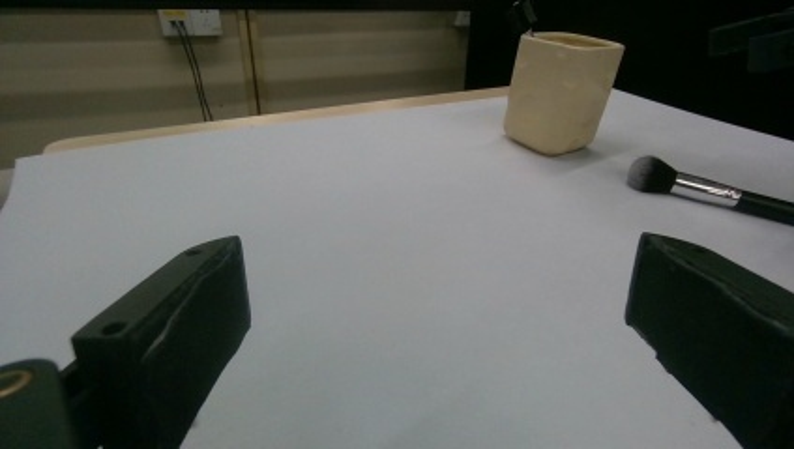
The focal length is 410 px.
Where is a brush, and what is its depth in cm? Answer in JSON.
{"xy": [710, 189], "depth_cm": 35.5}
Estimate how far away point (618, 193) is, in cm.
36.8
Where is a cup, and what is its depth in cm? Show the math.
Position in the image: (562, 90)
Edge pixels: (512, 83), (605, 103)
Size in the image = sqrt((605 - 512)**2 + (103 - 83)**2) = 95 px
Real size ~ 9.6 cm
Depth = focal length * real size / size in the image = 410 * 9.6 / 95 = 41.4 cm
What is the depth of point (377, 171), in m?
0.374
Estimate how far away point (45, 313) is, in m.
0.214
